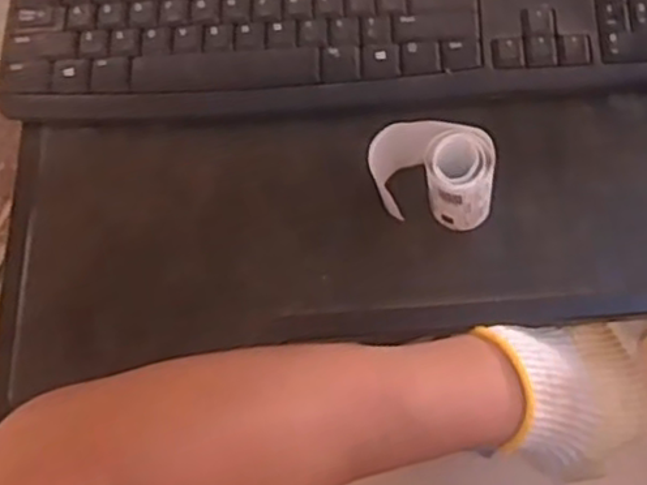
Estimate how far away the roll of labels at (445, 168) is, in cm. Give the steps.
Endpoints: (367, 166), (496, 166)
Actual span: about 7.0 cm
Span in the image = 496 - 367 = 129 px
Focal length: about 830 px
Distance = focal length * actual span / span in the image = 830 * 7.0 / 129 = 45.0 cm
